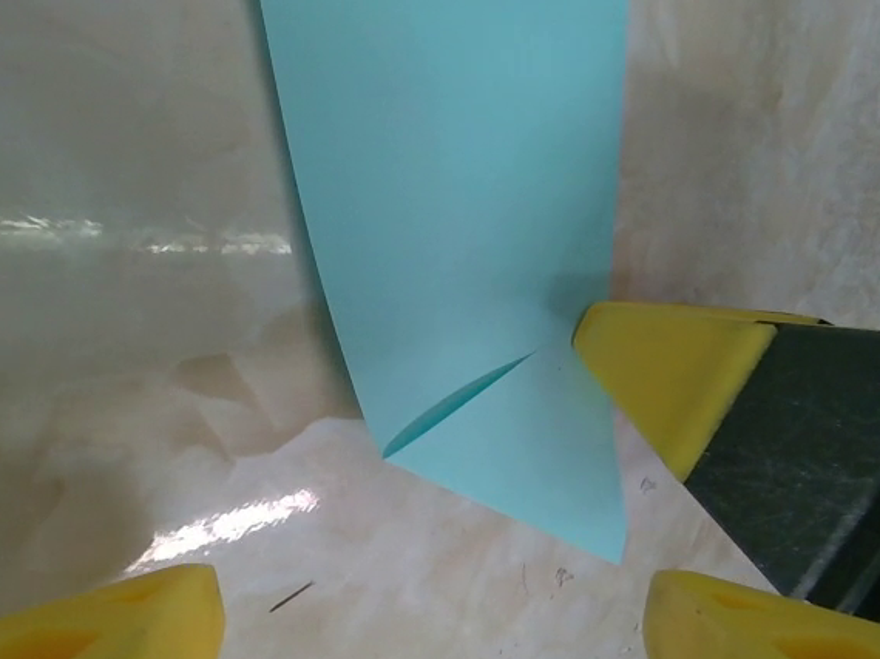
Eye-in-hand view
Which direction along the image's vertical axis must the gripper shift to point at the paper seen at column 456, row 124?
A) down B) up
B
